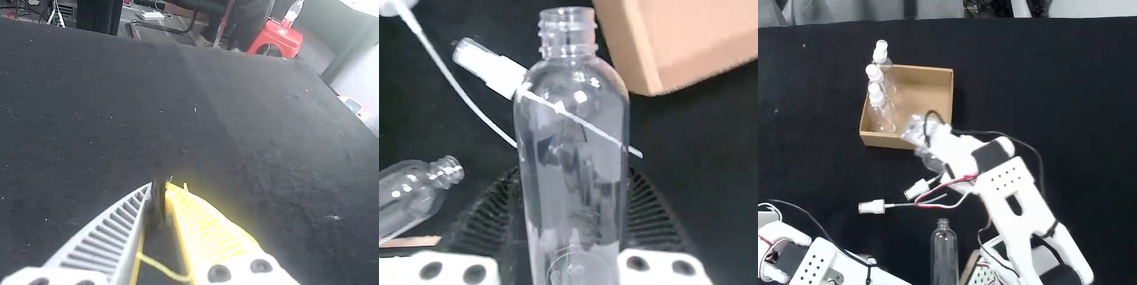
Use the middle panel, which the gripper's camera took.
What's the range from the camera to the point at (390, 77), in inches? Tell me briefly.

Seen from the camera, the point at (390, 77) lies at a depth of 6.9 in.

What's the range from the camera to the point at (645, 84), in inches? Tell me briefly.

Seen from the camera, the point at (645, 84) lies at a depth of 5.7 in.

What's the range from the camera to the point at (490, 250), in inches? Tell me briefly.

Seen from the camera, the point at (490, 250) lies at a depth of 4.2 in.

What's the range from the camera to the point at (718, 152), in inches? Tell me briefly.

Seen from the camera, the point at (718, 152) lies at a depth of 8.6 in.

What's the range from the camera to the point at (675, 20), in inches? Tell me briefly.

Seen from the camera, the point at (675, 20) lies at a depth of 7.6 in.

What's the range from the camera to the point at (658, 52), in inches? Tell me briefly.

Seen from the camera, the point at (658, 52) lies at a depth of 7.7 in.

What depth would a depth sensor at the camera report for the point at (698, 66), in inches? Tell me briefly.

In camera coordinates, the point at (698, 66) has a depth of 6.9 in.

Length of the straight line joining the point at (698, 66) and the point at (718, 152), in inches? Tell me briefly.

The straight-line distance between the point at (698, 66) and the point at (718, 152) is 3.2 in.

